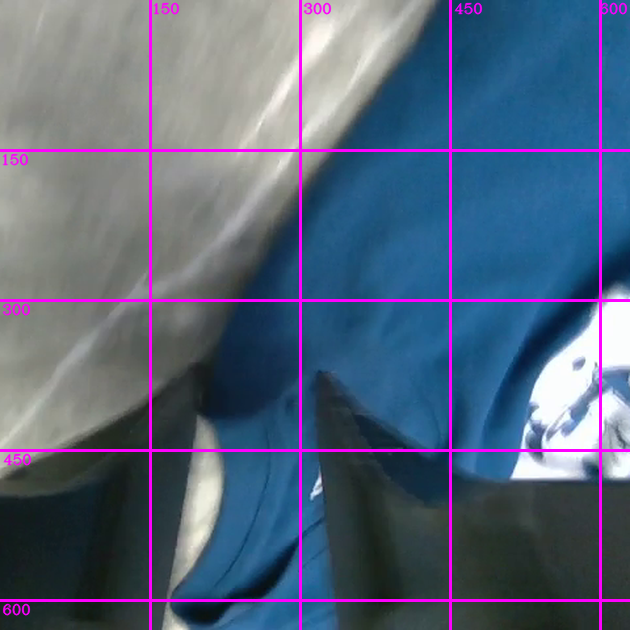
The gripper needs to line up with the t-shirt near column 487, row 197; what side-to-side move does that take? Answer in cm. right 7.2 centimetres
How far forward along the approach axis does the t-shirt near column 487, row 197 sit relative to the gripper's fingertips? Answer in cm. 5.0 centimetres
